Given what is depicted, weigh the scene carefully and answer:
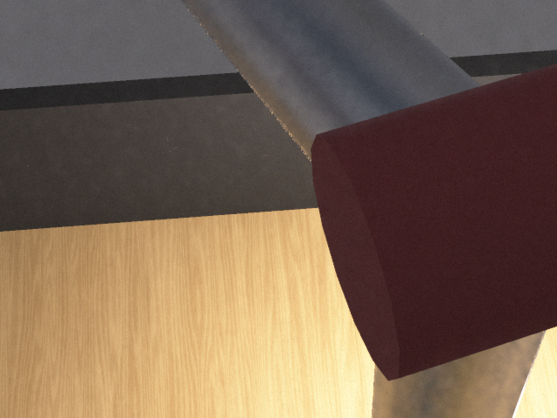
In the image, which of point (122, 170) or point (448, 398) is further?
point (122, 170)

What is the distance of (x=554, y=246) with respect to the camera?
0.299 meters

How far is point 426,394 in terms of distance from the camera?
0.387 metres

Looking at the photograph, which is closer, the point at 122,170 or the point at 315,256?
the point at 122,170

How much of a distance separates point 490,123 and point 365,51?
0.068m

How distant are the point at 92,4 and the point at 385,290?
2054 mm

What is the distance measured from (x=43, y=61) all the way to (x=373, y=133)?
197.5cm

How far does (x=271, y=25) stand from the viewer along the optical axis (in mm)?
397

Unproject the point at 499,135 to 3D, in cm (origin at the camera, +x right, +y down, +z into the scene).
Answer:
(6.2, -2.1, 30.5)

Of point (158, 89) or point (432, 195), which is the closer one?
point (432, 195)

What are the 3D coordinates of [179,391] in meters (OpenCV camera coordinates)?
(-0.093, 0.171, 1.015)

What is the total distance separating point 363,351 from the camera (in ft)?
3.380

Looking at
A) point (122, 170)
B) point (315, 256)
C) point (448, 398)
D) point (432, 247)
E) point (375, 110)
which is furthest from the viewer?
point (315, 256)

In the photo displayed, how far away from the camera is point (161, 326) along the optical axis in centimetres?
104.1

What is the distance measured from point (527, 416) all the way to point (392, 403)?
0.628 metres

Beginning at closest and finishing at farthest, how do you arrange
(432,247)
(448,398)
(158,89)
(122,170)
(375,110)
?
(432,247) < (375,110) < (448,398) < (158,89) < (122,170)

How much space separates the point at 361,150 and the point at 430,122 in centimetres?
2.3

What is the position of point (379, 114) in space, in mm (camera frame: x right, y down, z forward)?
(32, -30, 342)

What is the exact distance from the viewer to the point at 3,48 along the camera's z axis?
221.5 cm

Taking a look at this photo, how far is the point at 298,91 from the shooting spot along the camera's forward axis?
1.233ft

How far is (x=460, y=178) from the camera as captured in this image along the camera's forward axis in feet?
0.982

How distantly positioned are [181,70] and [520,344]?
6.195ft

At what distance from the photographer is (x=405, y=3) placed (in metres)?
2.257
